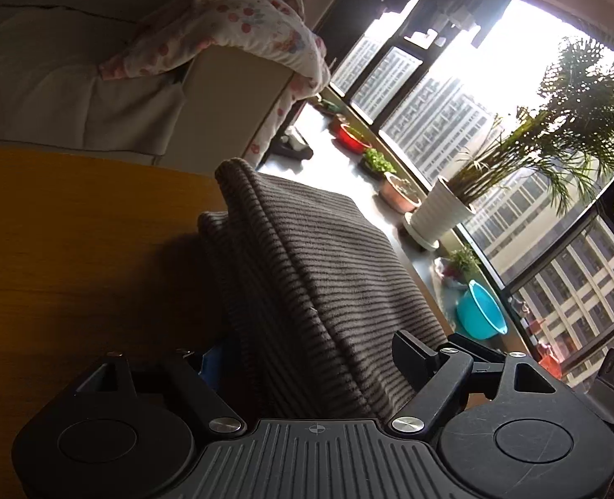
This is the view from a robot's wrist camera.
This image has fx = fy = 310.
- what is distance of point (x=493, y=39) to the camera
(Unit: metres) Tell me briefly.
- Depth: 1.68 m.
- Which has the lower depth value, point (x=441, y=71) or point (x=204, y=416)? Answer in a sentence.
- The nearer one is point (x=204, y=416).
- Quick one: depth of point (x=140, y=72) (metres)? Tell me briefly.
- Around 0.50 m.
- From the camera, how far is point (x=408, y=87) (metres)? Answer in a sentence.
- The camera is 2.57 m from point (x=408, y=87).
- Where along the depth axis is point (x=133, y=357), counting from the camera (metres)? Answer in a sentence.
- It's roughly 0.14 m from the lens.
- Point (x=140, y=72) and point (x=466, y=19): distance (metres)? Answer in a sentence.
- It's about 2.09 m.
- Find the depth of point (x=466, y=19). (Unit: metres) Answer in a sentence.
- The camera is 1.47 m from point (x=466, y=19).
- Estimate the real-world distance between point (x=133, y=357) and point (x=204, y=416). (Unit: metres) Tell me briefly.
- Around 0.11 m, point to point.
